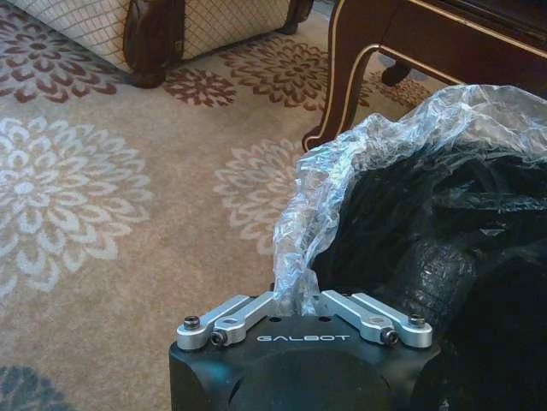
Prompt: Guess how far the spot at (183, 252) is from the lens. In mm, please.
Response: 616 millimetres

Prompt: Which object has the greater depth, the spot at (43, 378) or the spot at (31, 207)?
Response: the spot at (31, 207)

Prompt: The spot at (110, 143) is how far from the camera (mm)?
Response: 761 millimetres

Prompt: Find the distance between the spot at (110, 143) and the spot at (183, 252). In mm, please.
Response: 341 millimetres

Prompt: Not the pixel distance, the real one: how far is the spot at (43, 378) from the spot at (198, 134) (mm)?
Response: 601 millimetres

Prompt: Looking at this photo, what's the depth of the spot at (198, 134) (mm)?
Response: 859 millimetres

